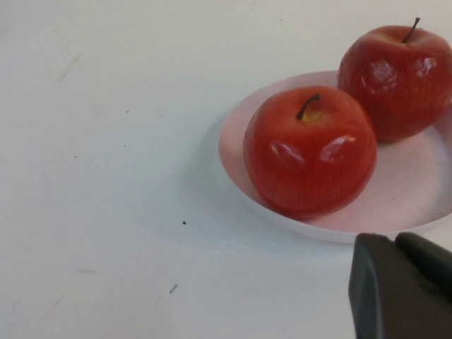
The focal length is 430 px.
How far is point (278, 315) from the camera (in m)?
0.24
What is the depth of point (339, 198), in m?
0.24
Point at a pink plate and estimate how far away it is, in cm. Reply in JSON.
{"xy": [233, 152], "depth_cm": 32.8}
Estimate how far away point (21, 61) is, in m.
0.52
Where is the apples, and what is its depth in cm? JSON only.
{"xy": [308, 152], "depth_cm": 22.6}
